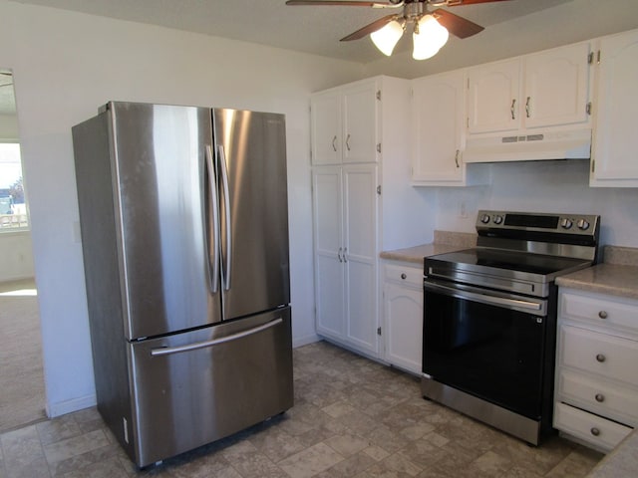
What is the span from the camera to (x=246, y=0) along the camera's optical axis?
8.55 feet

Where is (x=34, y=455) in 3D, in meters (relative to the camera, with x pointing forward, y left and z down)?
(2.44, 1.54, 1.17)

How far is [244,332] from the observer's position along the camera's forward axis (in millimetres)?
2467

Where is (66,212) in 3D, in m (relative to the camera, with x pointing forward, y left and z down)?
(2.80, 1.57, -0.16)

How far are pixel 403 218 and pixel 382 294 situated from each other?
585 mm

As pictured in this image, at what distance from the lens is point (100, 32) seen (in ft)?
9.23

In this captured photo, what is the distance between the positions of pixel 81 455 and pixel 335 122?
2.72m

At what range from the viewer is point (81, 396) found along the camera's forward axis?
2.93 meters

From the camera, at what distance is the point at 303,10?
2.78m

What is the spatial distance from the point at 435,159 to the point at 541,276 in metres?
1.20

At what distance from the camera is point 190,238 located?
225cm

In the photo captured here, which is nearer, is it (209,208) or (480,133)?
(209,208)

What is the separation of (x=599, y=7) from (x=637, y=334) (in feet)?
6.10

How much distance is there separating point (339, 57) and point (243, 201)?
2093 millimetres

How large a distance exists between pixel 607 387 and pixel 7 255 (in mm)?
7506

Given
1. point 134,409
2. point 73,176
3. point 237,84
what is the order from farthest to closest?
point 237,84, point 73,176, point 134,409

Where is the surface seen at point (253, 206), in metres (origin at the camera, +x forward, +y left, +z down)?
(2.47, 0.36, -0.18)

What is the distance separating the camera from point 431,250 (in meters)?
3.26

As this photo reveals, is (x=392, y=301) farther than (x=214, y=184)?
Yes

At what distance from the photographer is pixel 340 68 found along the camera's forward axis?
398 centimetres

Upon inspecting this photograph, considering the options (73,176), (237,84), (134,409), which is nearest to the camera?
(134,409)

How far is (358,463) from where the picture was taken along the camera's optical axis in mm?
2318
